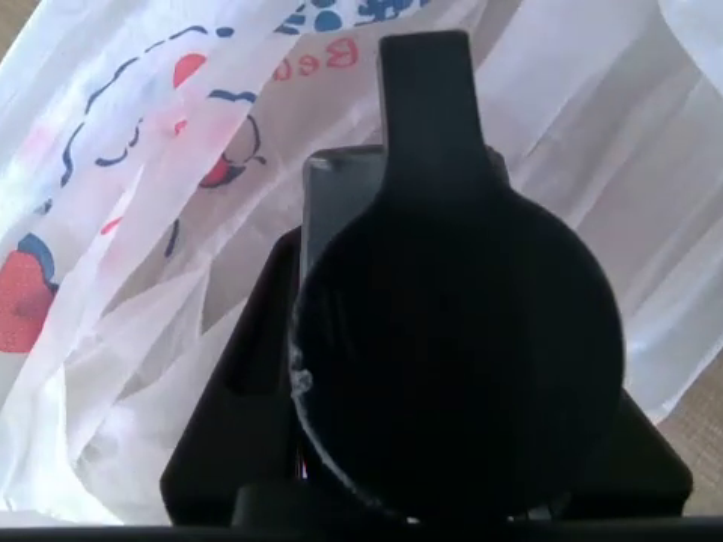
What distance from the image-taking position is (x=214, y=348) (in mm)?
201

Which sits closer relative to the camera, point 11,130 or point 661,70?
point 11,130

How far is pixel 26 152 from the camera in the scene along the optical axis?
0.106 metres

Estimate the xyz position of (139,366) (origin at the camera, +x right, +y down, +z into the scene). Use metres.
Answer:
(-0.091, 0.039, 0.197)

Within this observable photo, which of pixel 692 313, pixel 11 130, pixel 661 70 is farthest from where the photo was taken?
pixel 661 70

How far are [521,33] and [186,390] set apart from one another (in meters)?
0.212

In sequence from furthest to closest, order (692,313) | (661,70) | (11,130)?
1. (661,70)
2. (692,313)
3. (11,130)

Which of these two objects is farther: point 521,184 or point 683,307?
point 521,184

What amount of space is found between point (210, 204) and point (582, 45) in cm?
17.7

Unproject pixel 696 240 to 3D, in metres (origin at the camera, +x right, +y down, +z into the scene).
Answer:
(0.110, -0.010, 0.166)

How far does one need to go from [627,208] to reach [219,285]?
166 mm

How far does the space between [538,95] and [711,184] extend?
0.083m

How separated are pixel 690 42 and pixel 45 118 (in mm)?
211

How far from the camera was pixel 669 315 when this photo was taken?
0.158 metres

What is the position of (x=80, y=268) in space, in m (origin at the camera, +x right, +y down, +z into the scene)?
(-0.077, -0.001, 0.131)

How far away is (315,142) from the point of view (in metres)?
0.214

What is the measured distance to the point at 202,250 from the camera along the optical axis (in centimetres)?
20.8

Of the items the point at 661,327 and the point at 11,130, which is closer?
the point at 11,130

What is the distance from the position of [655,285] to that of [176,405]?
181mm

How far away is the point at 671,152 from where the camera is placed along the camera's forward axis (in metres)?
0.187

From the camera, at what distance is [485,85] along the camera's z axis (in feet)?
0.740

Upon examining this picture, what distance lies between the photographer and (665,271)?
0.166 meters

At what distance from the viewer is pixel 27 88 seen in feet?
0.346
